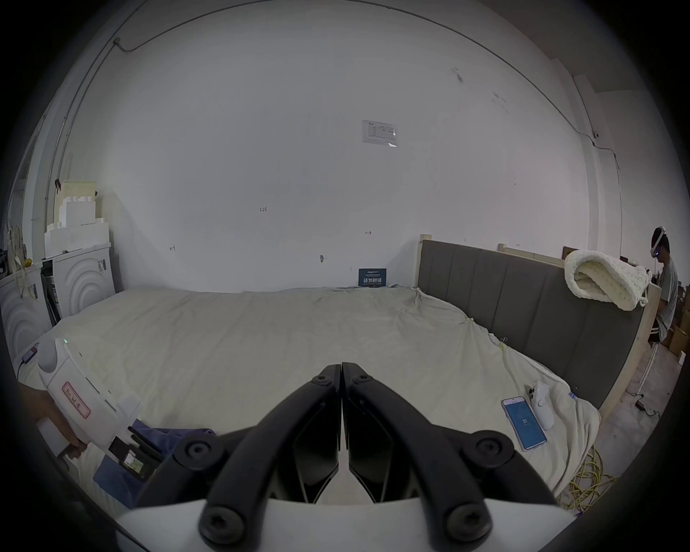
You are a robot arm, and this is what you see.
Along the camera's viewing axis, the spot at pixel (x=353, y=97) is 0.963 m out.
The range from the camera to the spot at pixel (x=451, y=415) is 0.326 m.
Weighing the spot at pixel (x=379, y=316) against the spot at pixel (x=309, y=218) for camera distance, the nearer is the spot at pixel (x=379, y=316).
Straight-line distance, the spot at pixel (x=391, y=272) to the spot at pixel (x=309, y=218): 0.597 m.
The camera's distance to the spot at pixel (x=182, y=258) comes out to 1.024 m.
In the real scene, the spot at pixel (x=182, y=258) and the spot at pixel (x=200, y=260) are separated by 0.147 m, point to point.
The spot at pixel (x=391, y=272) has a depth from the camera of 1.270 m.
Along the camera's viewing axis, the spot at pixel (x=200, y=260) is 1.051 m out.
